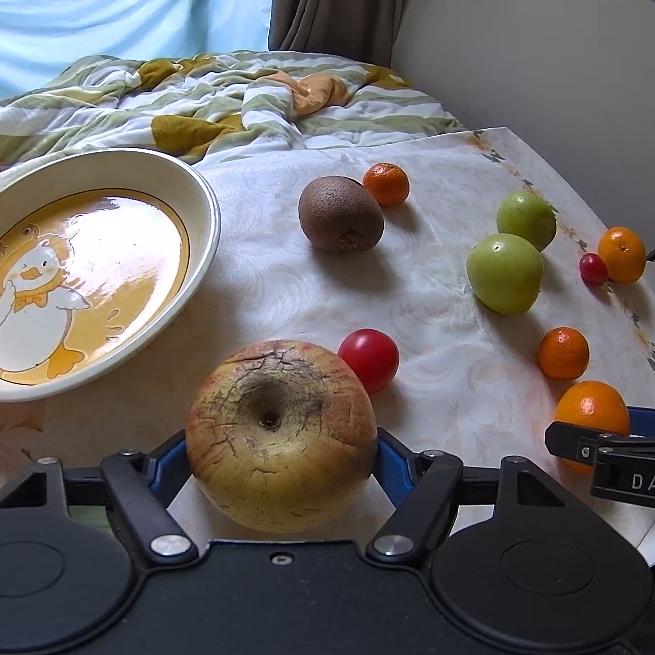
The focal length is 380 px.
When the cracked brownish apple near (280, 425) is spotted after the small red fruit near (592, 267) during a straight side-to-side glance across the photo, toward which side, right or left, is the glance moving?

left

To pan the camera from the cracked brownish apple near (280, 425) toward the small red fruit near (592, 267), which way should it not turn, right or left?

left

